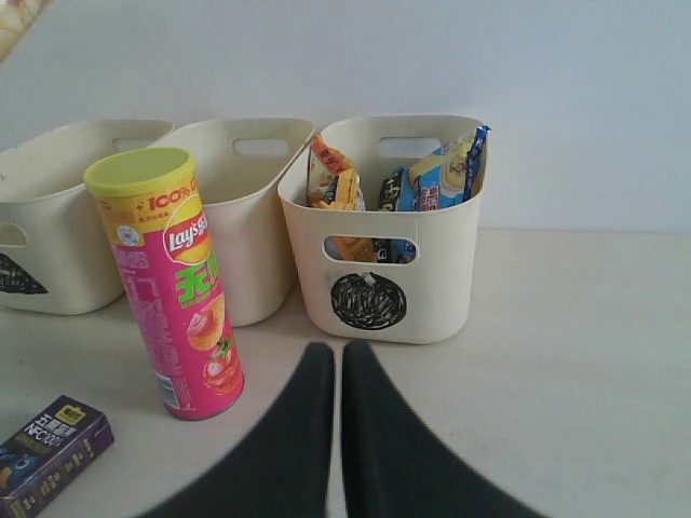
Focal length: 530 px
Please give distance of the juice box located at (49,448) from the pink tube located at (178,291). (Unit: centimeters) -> 14.8 cm
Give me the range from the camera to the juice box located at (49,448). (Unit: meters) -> 0.385 m
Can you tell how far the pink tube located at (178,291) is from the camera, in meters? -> 0.375 m
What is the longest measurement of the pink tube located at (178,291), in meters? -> 0.218 m
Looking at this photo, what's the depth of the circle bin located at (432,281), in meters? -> 0.440 m
